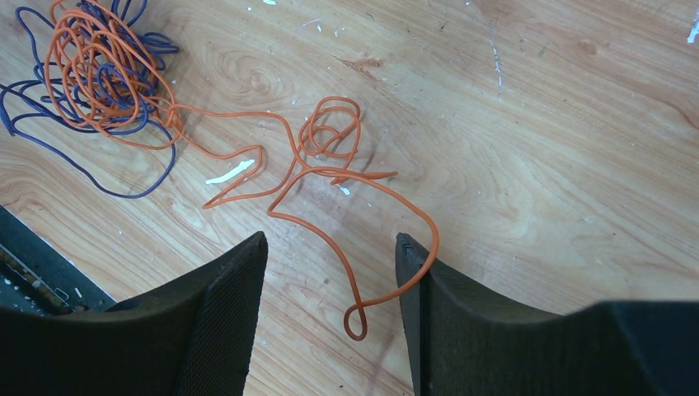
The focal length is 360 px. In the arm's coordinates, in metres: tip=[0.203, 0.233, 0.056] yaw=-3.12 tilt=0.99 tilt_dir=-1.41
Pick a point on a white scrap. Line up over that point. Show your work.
White scrap: pixel (248, 162)
Spot straight below the gripper: (353, 240)
Offset right in the picture ≈ -0.063 m
Offset up in the picture ≈ 0.045 m
Picture right, in the arm's axes = (cos(yaw), sin(yaw)) = (cos(-3.12), sin(-3.12)) = (-1.000, -0.022)
Picture up, in the arm's axes = (-sin(yaw), cos(yaw)) = (0.022, -1.000)
Move = offset right * picture right + offset up * picture up = -0.063 * (-1.000, -0.022) + 0.045 * (0.022, -1.000) = (0.064, -0.044) m
Goal = tip + move = (0.203, 0.233) + (0.064, -0.044) = (0.267, 0.189) m
Length of the move = sqrt(0.064^2 + (-0.044)^2) = 0.078 m
Already lined up (within 0.02 m)? 0.078 >= 0.02, so no
